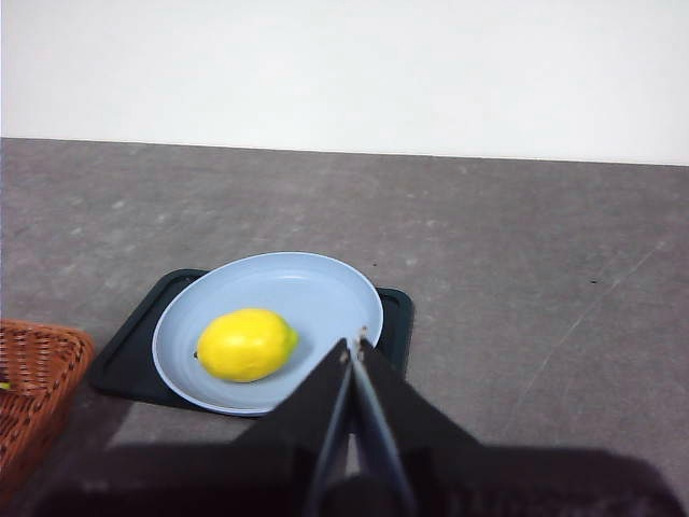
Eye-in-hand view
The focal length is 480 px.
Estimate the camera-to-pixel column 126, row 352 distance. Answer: The depth is 44.6 centimetres.
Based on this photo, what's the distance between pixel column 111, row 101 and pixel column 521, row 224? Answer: Estimated: 68.8 centimetres.
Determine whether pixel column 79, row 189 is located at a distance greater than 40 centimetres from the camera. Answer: Yes
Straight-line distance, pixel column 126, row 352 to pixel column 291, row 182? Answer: 35.4 centimetres or so.
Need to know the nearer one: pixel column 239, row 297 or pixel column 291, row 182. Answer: Pixel column 239, row 297, it seems.
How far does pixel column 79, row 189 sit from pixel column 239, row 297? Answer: Just about 39.9 centimetres.
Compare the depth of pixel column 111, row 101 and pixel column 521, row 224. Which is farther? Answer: My answer is pixel column 111, row 101.
